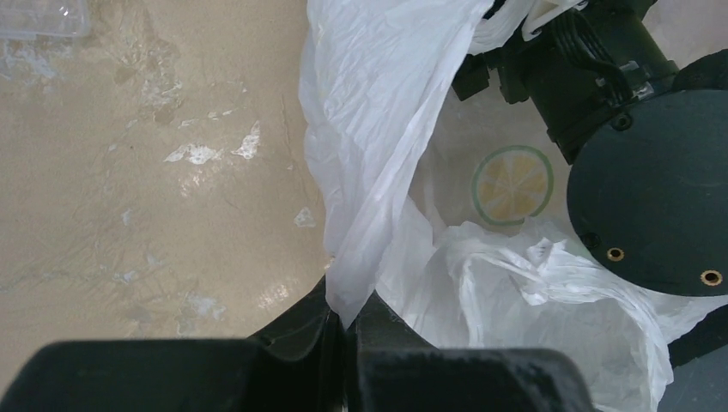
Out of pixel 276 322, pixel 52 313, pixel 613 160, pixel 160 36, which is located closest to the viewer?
pixel 276 322

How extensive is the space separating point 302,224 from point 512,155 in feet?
0.587

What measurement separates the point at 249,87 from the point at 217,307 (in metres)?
0.176

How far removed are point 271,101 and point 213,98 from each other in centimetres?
4.1

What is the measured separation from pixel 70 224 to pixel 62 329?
87mm

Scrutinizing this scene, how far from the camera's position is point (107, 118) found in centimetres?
25.9

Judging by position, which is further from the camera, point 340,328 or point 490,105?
point 490,105

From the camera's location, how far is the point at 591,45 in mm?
162

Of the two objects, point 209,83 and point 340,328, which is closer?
point 340,328

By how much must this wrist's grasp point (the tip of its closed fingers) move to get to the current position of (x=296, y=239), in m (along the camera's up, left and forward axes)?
(0.000, 0.051, 0.148)

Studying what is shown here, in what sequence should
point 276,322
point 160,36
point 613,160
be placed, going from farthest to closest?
point 160,36 > point 613,160 > point 276,322

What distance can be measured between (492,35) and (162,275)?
28.3 cm

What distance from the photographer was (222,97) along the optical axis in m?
0.266

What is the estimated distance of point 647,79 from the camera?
0.157 metres

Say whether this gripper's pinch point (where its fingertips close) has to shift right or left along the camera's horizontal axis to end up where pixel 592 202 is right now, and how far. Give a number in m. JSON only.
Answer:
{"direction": "right", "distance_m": 0.077}

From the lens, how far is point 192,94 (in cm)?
26.3

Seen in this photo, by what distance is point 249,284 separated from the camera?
29.9 centimetres

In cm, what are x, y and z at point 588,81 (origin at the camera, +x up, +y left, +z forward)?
(5.8, -9.8, 16.4)

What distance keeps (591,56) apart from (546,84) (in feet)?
0.076

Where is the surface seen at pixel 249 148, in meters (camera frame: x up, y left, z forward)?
(0.046, 0.090, 0.276)

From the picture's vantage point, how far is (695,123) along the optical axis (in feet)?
0.323

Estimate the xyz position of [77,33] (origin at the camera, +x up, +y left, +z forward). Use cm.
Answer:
(11.8, 19.6, 24.5)

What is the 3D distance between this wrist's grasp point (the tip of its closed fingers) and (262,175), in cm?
16.1

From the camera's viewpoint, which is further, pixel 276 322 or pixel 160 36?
pixel 160 36

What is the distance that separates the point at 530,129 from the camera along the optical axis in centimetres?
29.5

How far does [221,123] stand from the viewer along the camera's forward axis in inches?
10.62

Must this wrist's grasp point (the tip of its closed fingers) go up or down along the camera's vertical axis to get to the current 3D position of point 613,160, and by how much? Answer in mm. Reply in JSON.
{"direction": "up", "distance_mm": 39}
